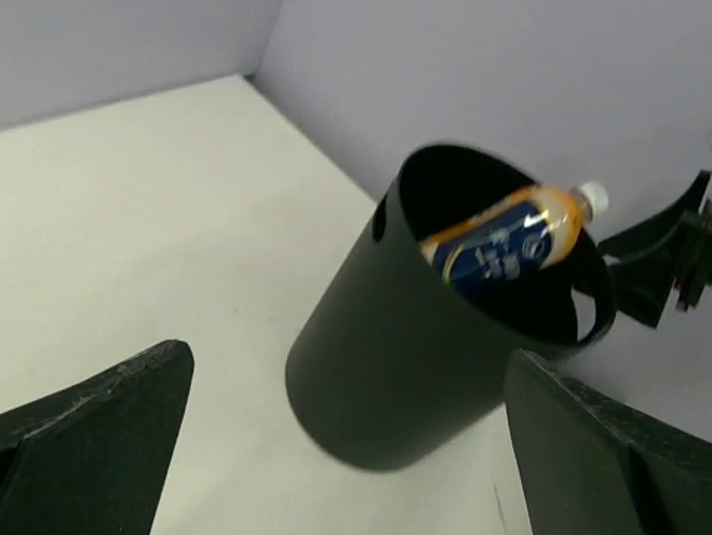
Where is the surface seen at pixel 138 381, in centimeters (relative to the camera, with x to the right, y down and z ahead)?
(-4.4, 2.3, 11.8)

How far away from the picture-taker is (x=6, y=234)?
20.86 inches

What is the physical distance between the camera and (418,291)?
0.38m

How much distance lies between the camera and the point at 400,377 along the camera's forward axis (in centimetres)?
43.4

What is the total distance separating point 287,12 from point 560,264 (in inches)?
21.14

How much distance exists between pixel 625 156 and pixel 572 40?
13.6 cm

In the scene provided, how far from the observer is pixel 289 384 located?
0.55 m

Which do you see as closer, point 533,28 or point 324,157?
point 533,28

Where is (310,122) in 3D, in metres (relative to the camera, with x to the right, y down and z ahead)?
(-0.067, -0.211, 0.862)

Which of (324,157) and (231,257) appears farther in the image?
(324,157)

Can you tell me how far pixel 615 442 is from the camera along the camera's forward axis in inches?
3.28

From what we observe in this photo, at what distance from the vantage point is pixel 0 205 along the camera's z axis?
1.789ft

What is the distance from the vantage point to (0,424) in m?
0.09

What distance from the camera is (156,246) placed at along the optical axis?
59.4 centimetres

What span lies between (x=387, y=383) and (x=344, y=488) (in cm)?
13.7

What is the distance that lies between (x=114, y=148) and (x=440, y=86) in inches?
15.31

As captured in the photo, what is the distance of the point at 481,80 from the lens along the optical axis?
0.69 meters

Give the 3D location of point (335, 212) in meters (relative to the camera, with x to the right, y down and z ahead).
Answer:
(-0.026, -0.069, 0.753)

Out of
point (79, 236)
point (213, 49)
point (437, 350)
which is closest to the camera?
point (437, 350)

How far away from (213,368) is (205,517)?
136mm

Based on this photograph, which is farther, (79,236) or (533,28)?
(533,28)

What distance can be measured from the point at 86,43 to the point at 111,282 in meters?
0.25

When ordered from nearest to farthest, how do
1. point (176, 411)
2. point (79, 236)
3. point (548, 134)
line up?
point (176, 411), point (79, 236), point (548, 134)
